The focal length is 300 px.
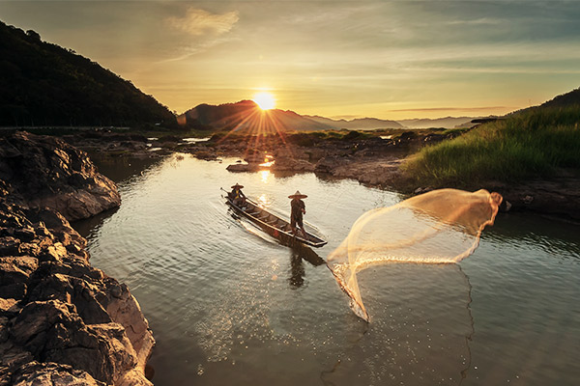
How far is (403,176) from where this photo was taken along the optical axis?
3303 centimetres

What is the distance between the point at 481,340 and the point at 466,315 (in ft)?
4.36

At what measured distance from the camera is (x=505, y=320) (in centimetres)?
1031

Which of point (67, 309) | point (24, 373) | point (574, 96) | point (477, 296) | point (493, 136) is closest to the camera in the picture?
point (24, 373)

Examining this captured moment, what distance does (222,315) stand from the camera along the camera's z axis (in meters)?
10.8

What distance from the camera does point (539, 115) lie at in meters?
28.0

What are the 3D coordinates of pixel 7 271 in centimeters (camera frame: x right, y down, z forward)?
(-706, 197, 746)

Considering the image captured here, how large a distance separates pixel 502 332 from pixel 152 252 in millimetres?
15873

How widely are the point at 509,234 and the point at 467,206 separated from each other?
13.6 ft

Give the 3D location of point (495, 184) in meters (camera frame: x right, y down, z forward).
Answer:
(16.96, -0.68, 24.67)

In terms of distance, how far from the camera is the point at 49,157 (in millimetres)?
22250

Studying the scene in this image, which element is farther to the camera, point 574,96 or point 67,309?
point 574,96

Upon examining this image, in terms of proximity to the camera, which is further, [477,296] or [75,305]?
[477,296]

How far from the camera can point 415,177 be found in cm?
3155

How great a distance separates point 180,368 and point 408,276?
9.69m

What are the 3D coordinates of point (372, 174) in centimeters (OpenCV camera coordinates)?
(1009, -230, 3650)

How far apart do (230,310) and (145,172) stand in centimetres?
3904

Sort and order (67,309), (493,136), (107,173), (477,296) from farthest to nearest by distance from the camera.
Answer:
(107,173)
(493,136)
(477,296)
(67,309)

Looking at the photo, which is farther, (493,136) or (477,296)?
(493,136)

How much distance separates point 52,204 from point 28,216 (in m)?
7.20

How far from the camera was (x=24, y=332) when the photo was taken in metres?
5.57

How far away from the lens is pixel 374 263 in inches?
565

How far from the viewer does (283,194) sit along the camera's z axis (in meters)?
30.7
